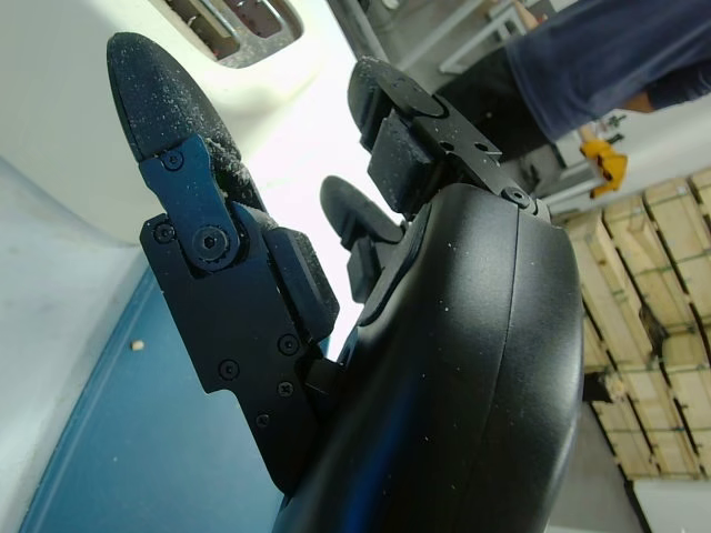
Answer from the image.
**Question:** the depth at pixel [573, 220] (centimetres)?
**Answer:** 238.8

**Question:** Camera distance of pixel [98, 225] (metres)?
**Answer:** 0.210

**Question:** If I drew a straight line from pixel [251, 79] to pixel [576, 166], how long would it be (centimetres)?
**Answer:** 319.0

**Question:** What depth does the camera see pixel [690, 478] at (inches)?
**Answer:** 82.0

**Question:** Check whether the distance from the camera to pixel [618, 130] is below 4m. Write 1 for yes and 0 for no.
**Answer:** 1

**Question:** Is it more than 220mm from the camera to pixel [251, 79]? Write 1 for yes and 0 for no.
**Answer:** 0

